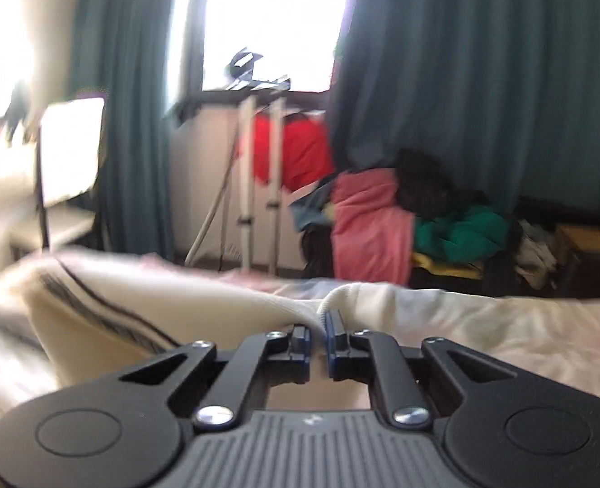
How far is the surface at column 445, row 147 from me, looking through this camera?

Looks like 133.6 centimeters.

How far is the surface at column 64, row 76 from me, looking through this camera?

Looks like 146.5 centimeters.

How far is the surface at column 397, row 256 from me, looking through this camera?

Looks like 102.1 centimeters.

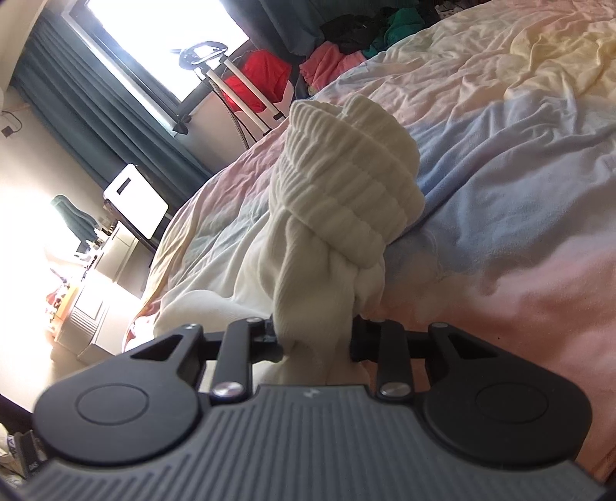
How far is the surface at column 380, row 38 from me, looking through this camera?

Looks like 99.7 centimeters.

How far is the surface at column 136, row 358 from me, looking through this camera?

Looks like 6.6 centimeters.

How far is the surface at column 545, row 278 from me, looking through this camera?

Looks like 13.4 centimeters.

